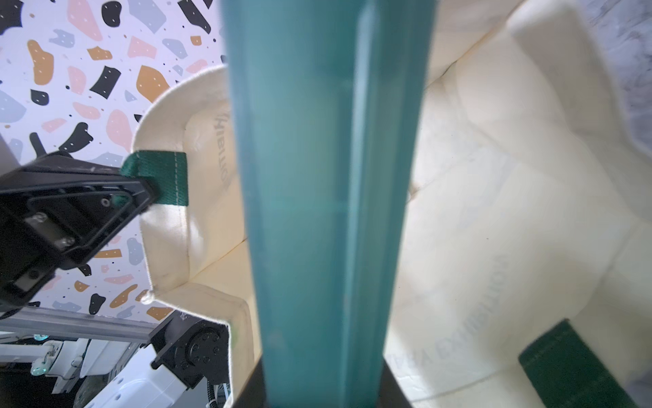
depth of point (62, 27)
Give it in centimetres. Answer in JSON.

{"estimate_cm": 36.3}

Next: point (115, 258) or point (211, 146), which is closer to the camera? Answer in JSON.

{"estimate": "point (211, 146)"}

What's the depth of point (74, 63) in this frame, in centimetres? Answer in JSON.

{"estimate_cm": 38.1}

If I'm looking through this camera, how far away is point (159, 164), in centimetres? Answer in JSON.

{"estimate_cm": 16.1}

